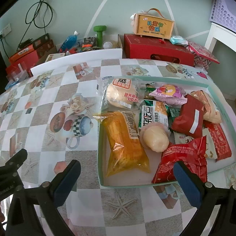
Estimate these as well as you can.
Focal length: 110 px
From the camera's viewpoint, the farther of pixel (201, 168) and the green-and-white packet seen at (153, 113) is the green-and-white packet seen at (153, 113).
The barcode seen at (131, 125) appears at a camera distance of 6.0 inches.
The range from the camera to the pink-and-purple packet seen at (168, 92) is 7.1 inches.
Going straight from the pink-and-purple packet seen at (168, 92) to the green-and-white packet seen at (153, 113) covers 1.9 inches.
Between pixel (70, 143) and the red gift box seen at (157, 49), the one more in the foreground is pixel (70, 143).
